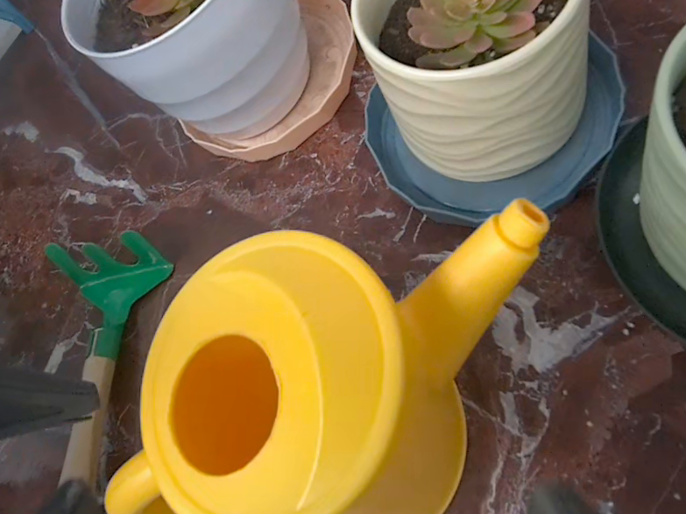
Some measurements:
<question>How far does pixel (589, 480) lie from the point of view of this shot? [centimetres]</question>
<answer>26.9 cm</answer>
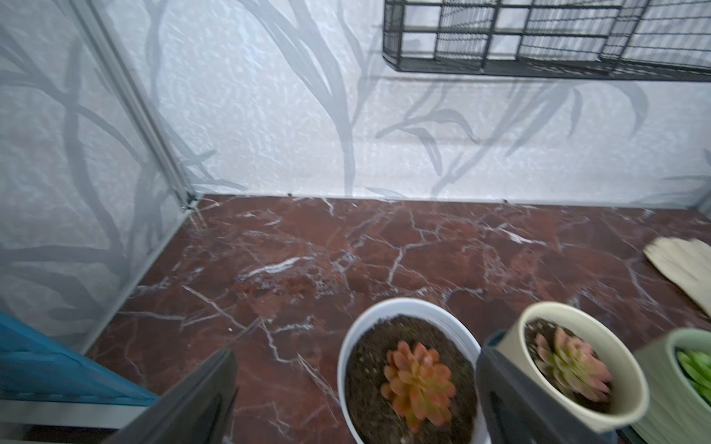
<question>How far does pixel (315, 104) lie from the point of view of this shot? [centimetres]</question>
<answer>47.4 cm</answer>
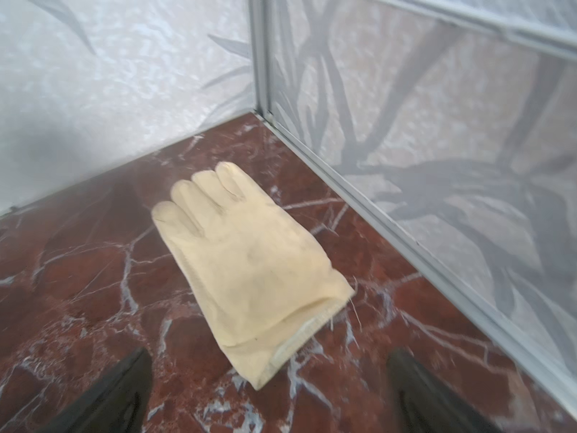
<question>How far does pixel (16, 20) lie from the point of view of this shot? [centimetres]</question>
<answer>24.2 cm</answer>
